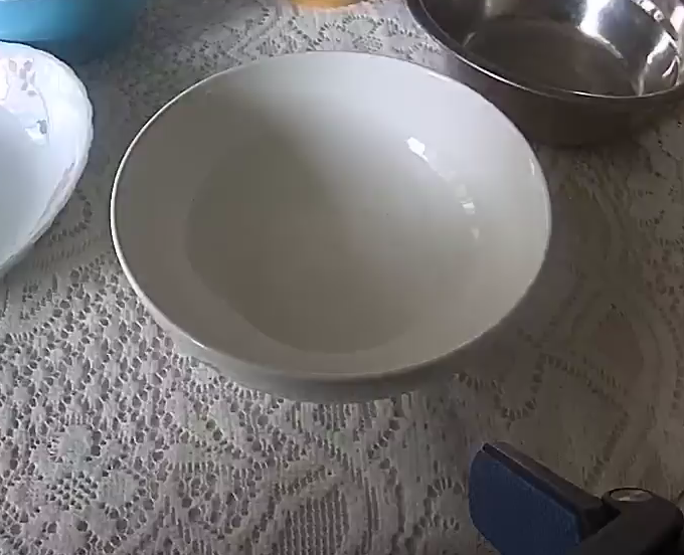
1. For this image, is pixel <354, 134> less than 80cm away from the camera?
yep
2. Taking depth into account, what's the distance between pixel <354, 134> and pixel <365, 161>? Answer in centimeters.
1.3cm
3. Estimate depth: pixel <325, 280>. Answer in centimeters.
30.7cm
